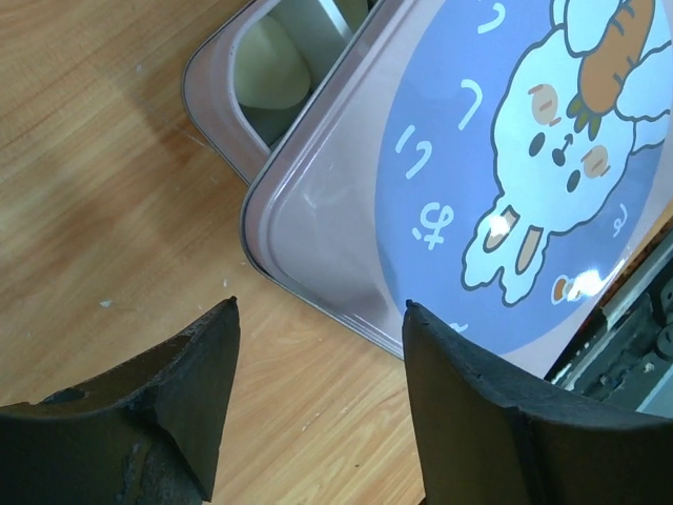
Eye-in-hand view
The Euclidean distance from the surface at <257, 253> to the surface at <298, 63> measures 3.3 inches.
Out of the surface at <471, 473> and the surface at <638, 382>, the one further from the camera is the surface at <638, 382>.
distance from the surface at <9, 96> to the surface at <5, 318> is roughly 3.0 inches
From the viewpoint of this photo, the surface at <12, 82> is 5.7 inches away.
Going straight from the surface at <12, 82> to the surface at <471, 473> covers 6.8 inches.
Judging by eye, the surface at <257, 253> is 5.1 inches from the camera.
